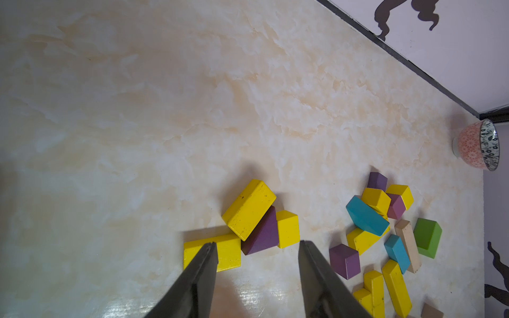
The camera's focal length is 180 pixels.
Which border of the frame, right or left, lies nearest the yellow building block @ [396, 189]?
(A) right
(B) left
A
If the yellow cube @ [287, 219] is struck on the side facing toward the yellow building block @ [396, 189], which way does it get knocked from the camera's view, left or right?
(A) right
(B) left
B
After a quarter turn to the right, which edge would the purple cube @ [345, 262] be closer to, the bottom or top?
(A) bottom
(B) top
A
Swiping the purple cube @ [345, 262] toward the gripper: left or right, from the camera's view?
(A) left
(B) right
A
